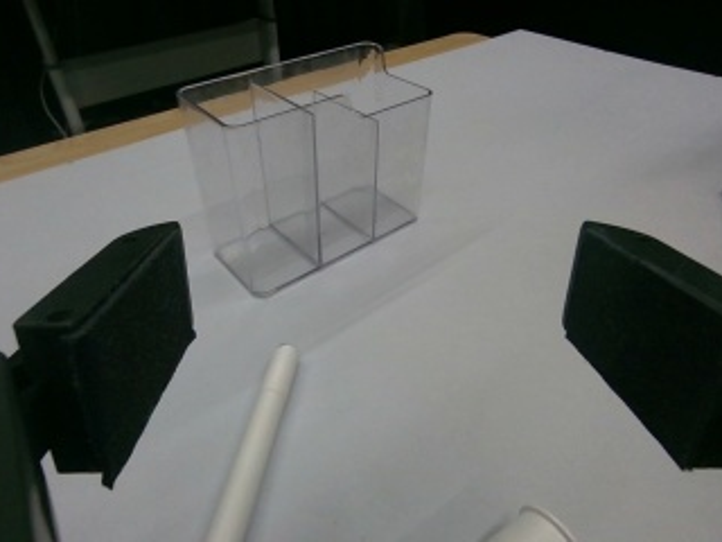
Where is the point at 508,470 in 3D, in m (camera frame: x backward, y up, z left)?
(-0.195, -0.079, -0.058)

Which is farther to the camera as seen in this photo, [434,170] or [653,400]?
[434,170]

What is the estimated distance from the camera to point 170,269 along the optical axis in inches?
3.49

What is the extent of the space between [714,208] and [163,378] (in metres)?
0.385

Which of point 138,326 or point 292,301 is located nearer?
point 138,326

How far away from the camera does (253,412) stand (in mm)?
205

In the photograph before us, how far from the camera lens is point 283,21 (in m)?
2.369

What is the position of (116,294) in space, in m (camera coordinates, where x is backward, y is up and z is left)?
(-0.072, -0.004, 0.037)

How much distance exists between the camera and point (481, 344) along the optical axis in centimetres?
24.7

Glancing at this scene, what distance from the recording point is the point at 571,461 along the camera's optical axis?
19.9 cm

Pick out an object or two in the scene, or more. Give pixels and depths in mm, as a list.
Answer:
- thin white stick (256, 450): 192 mm

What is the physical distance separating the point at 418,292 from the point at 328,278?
0.053 meters

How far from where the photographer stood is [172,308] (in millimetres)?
91

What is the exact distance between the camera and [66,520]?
176 millimetres

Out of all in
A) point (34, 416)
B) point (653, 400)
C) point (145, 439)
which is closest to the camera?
point (34, 416)

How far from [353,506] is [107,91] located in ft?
5.744

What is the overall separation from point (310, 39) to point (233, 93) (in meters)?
2.528

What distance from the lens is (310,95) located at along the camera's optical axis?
0.292 meters
